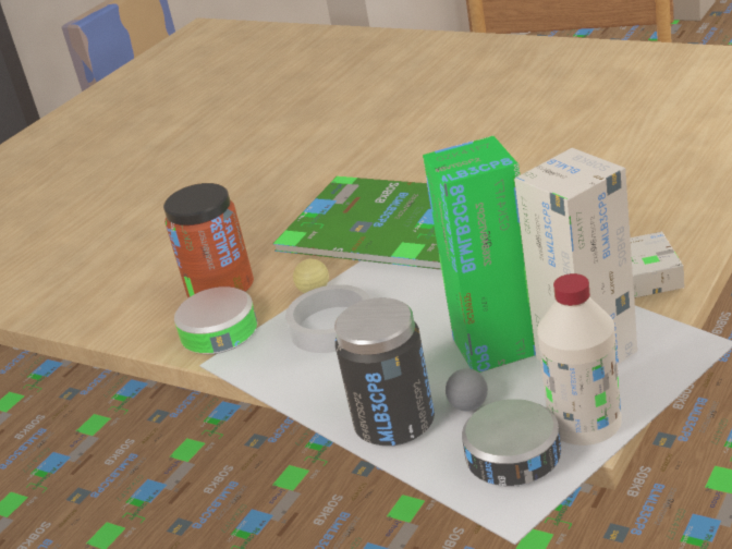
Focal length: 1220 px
* **camera depth of the can seen at column 511, row 442:** 104.4 centimeters
* **the ball seen at column 310, row 275 depth (from camera):** 134.2 centimeters
* **distance camera to point column 467, row 320:** 115.9 centimeters
* **point column 613, row 427 vs point column 541, row 97 farther:** Point column 541, row 97
* **the box seen at column 578, row 238 depth (from camera):** 106.6 centimeters
* **range the ball seen at column 310, row 275 to the box seen at column 578, row 238:** 37.2 centimeters
* **distance camera to point column 510, row 333:** 117.9 centimeters
* **point column 629, row 248 distance from lens:** 111.3 centimeters
